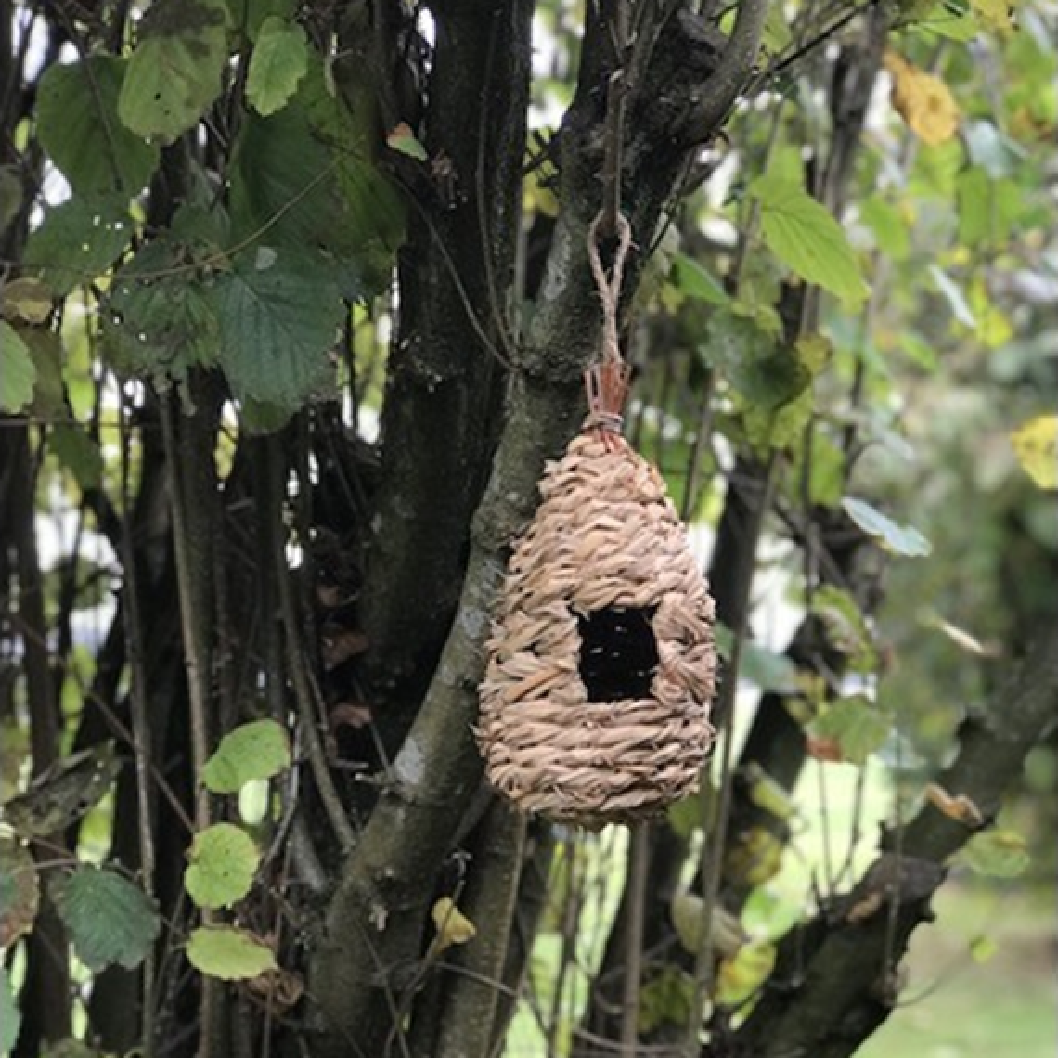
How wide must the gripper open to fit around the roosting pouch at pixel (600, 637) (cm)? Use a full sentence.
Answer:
A grasp on the roosting pouch at pixel (600, 637) requires a jaw opening of about 10.7 cm.
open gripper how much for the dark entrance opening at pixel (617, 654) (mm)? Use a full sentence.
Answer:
The dark entrance opening at pixel (617, 654) is approximately 37 mm in width.
